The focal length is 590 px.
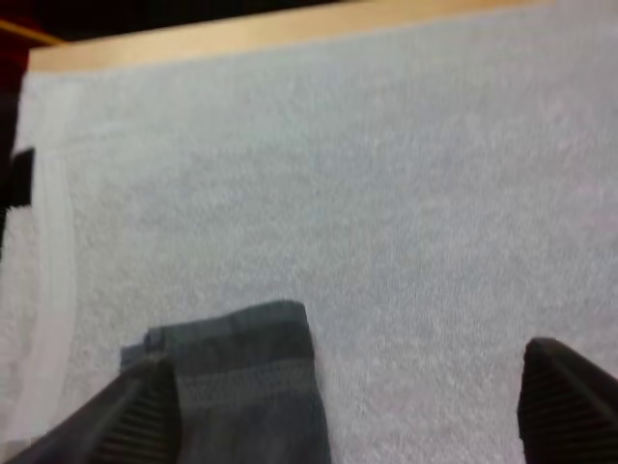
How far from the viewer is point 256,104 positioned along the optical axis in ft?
1.992

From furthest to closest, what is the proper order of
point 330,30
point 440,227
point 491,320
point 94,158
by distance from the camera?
point 330,30
point 94,158
point 440,227
point 491,320

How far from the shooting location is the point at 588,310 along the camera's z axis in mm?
470

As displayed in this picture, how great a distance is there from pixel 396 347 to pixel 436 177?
6.84 inches

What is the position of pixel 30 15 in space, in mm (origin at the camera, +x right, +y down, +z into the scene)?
(-548, -427, 1114)

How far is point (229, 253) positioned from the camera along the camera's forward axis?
51.5 cm

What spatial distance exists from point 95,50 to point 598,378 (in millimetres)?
691

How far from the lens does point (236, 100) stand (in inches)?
24.08

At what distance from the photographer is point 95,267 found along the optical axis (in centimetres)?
51.4

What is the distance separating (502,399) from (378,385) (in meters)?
0.092

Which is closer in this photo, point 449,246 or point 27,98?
point 449,246

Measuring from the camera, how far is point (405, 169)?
0.555 m

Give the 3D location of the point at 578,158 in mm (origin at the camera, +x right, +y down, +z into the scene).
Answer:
(239, -79, 550)

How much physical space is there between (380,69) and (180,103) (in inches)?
8.41

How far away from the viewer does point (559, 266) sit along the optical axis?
49.3 centimetres

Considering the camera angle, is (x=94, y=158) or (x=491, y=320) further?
(x=94, y=158)

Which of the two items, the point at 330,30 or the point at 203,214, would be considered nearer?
the point at 203,214

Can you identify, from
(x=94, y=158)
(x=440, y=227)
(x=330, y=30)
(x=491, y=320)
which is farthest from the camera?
(x=330, y=30)

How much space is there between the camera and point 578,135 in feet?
1.852

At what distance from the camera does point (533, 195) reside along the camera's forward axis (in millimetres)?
532

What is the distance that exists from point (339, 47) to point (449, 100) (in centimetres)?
13.7

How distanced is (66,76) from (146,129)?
126 mm

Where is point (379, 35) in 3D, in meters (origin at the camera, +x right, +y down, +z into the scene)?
(0.065, -0.228, 0.651)
